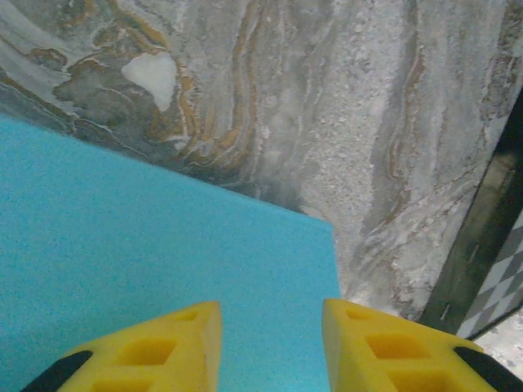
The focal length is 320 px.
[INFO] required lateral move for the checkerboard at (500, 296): right
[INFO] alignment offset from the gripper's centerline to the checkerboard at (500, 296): right 27cm, down 19cm
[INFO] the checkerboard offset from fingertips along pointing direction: 22cm
